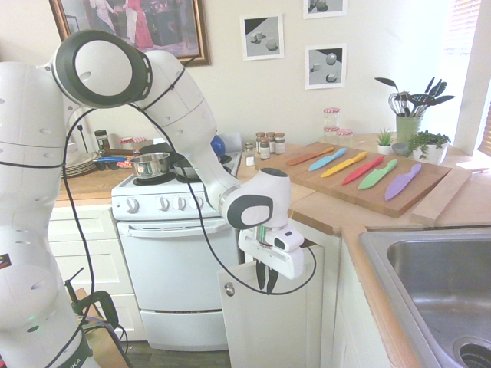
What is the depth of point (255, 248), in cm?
80.1
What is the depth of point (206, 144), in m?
0.568
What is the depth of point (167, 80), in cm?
48.7
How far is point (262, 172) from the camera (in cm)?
69.4
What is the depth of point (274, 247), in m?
0.733
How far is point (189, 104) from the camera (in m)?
0.512
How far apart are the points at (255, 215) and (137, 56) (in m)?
0.387
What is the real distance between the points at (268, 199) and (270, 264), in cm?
19.8
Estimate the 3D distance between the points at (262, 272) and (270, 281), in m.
0.035
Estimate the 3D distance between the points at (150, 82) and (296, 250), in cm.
48.7
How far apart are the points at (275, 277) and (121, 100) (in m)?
0.580
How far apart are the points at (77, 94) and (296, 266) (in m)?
0.562
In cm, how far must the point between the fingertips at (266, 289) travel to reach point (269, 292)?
2.4
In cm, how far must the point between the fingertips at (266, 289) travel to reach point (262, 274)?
4.9
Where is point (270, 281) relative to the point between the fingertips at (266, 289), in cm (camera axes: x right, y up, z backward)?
0.8, 3.3, 3.7
